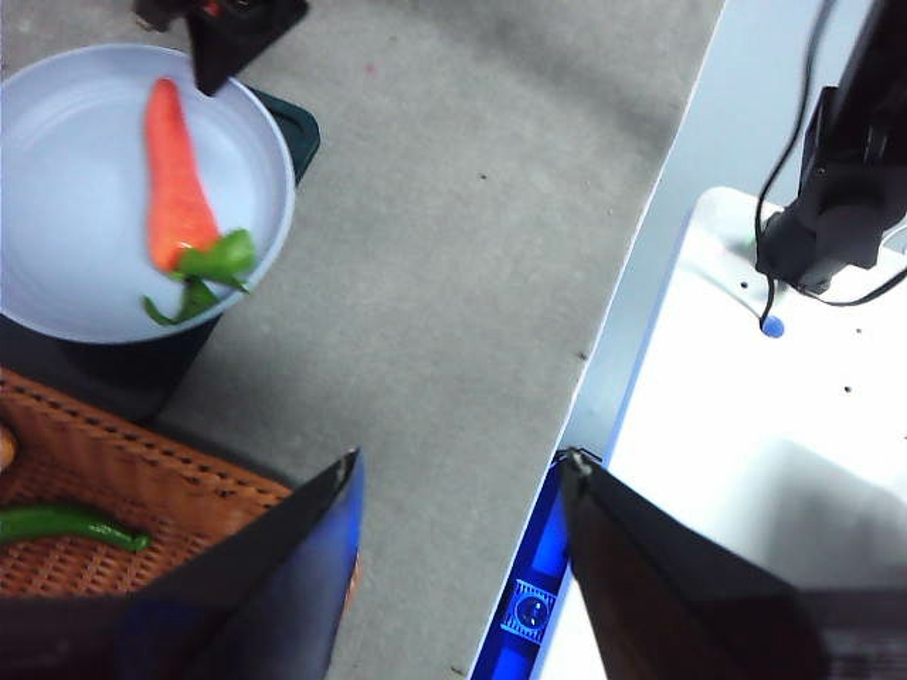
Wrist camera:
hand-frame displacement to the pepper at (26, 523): Left by 24 cm; down by 14 cm; forward by 18 cm
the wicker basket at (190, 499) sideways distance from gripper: Left by 15 cm
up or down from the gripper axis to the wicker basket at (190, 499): Down
